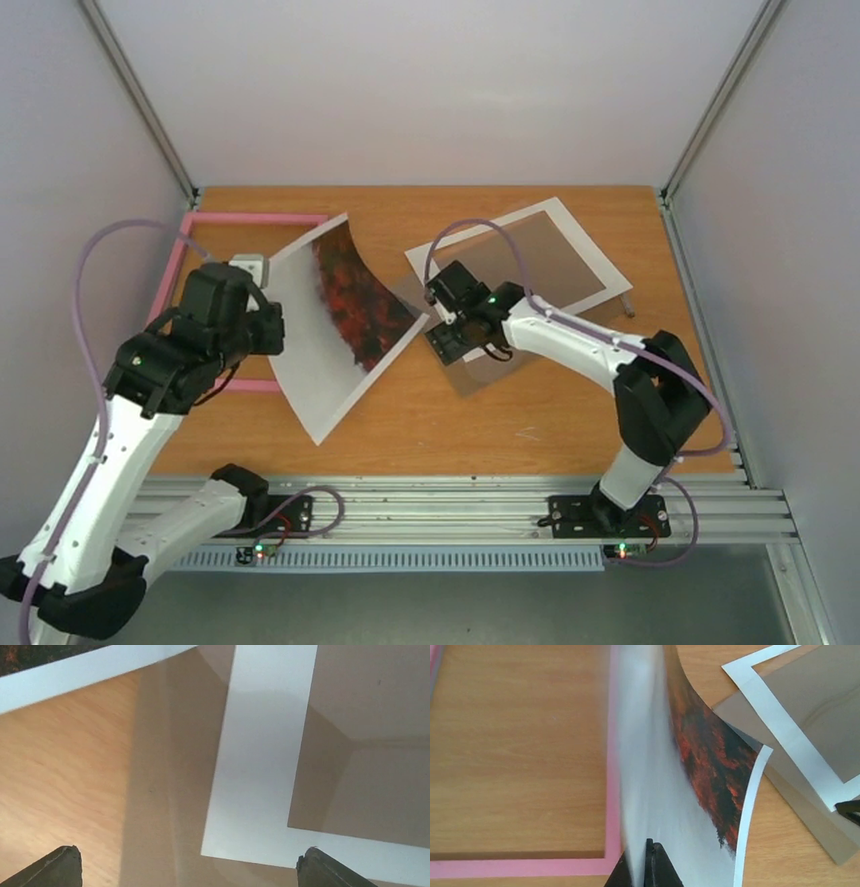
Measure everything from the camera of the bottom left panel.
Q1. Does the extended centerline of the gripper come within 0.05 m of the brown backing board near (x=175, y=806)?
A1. Yes

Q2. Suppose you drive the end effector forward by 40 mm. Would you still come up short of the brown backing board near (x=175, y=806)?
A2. Yes

